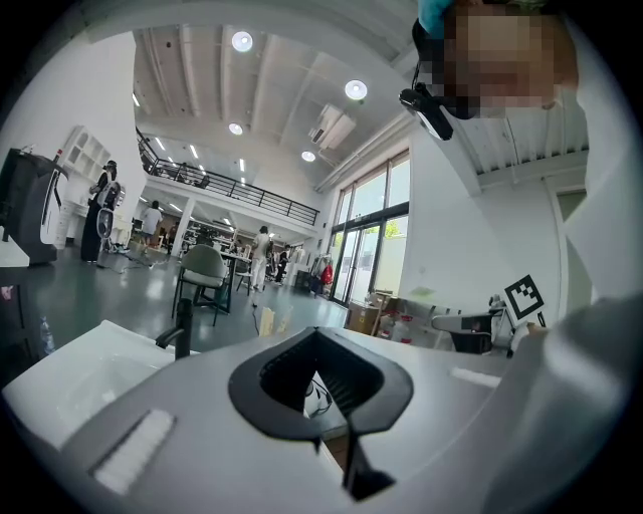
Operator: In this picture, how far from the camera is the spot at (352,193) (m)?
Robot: Approx. 5.41 metres.
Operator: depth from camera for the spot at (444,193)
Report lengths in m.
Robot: Approx. 2.05 metres.
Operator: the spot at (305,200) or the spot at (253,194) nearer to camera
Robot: The spot at (253,194).
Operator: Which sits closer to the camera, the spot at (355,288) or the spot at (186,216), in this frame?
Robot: The spot at (355,288).
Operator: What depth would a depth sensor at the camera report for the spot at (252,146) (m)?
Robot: Approx. 5.73 metres.
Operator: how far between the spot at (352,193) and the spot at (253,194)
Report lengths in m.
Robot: Approx. 4.10 metres.
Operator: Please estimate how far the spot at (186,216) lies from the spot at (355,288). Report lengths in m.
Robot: Approx. 6.46 metres.
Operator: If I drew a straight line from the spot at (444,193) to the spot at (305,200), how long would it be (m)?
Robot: Approx. 5.79 metres.
